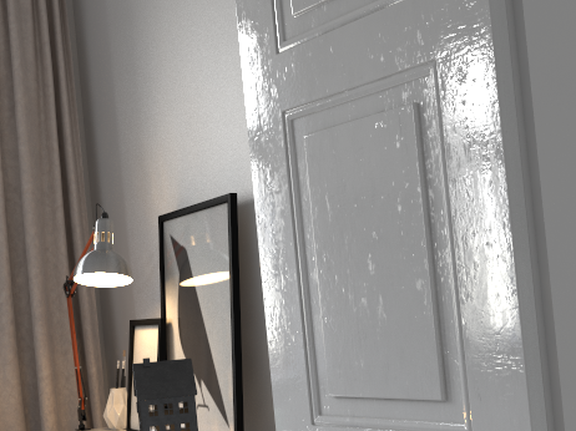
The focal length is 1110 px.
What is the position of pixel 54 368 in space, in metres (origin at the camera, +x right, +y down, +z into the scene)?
(-0.75, 0.49, 3.50)

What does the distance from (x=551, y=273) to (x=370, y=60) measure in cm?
49

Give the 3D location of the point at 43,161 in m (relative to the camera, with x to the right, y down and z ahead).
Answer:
(-0.81, -0.18, 3.62)

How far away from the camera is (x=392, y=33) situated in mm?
1907

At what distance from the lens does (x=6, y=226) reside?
11.7 ft

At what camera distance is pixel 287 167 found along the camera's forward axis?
7.07 feet

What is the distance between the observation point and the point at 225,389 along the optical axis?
264 cm

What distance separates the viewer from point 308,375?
2.13 m

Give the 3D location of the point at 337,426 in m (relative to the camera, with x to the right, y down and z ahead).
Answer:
(0.09, 0.39, 2.06)

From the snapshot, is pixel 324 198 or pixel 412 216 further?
pixel 324 198

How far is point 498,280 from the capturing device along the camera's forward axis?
1.73 m

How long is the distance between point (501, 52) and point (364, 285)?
0.48 meters

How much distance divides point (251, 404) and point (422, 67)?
1135 millimetres

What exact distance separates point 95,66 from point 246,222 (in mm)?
1225

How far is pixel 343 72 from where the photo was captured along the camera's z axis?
2011 millimetres

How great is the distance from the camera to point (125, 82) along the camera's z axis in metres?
3.38

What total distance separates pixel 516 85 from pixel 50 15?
2.31 metres

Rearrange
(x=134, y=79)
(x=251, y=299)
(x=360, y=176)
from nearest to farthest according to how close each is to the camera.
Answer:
(x=360, y=176), (x=251, y=299), (x=134, y=79)

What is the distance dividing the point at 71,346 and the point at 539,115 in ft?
7.11

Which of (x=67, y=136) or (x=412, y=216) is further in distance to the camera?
(x=67, y=136)

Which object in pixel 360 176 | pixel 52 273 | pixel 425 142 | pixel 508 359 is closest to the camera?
pixel 508 359

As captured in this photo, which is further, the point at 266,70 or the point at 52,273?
the point at 52,273

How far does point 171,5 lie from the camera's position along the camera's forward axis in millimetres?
3013
